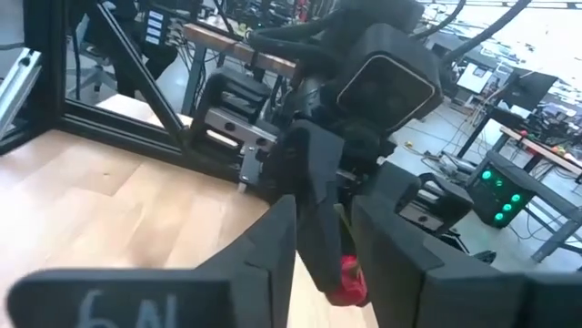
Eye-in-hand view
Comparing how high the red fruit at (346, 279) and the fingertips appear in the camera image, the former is lower.
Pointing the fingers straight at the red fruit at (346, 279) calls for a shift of 0.5 inches right and 1.5 inches down.
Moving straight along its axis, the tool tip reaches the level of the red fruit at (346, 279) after 0.3 inches.
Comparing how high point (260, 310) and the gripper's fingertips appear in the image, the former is lower.
